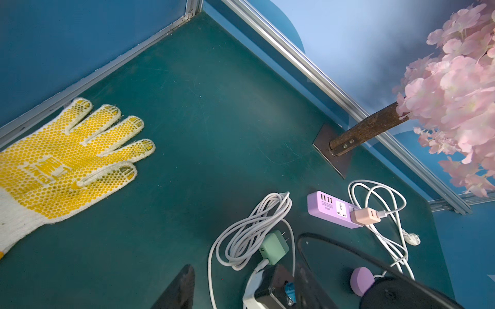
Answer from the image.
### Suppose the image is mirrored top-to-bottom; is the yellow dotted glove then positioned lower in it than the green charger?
yes

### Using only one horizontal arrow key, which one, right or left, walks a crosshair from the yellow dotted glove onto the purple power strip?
right

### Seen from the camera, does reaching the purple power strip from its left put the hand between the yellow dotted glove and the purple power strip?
yes

